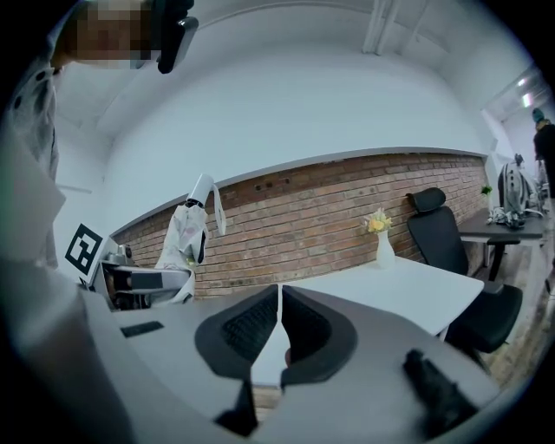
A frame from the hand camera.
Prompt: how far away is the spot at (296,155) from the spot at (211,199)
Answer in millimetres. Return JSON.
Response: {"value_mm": 651}

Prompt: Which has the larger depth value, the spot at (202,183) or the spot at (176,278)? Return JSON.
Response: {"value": "spot at (202,183)"}

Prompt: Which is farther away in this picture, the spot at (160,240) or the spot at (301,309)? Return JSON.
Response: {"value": "spot at (160,240)"}

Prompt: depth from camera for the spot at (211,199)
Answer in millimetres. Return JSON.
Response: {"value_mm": 878}

